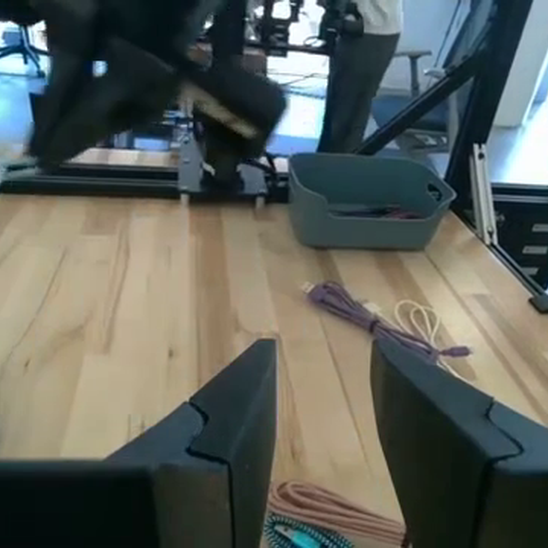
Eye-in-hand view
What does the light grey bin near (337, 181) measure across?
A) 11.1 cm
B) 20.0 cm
B

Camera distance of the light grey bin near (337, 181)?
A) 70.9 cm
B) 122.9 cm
A

